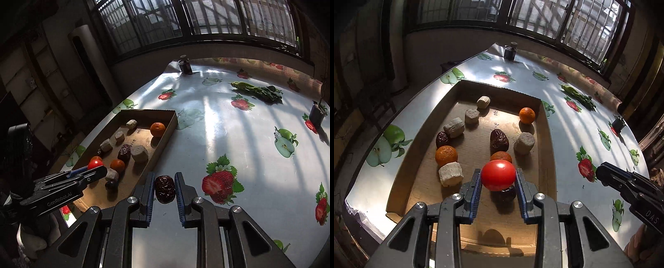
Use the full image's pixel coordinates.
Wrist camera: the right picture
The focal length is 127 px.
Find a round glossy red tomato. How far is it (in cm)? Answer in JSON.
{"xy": [499, 175], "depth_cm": 10.8}
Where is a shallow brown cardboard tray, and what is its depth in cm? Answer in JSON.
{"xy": [546, 149], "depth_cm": 21.0}
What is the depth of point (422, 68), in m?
1.327
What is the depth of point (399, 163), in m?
0.158
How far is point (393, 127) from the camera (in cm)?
17.2
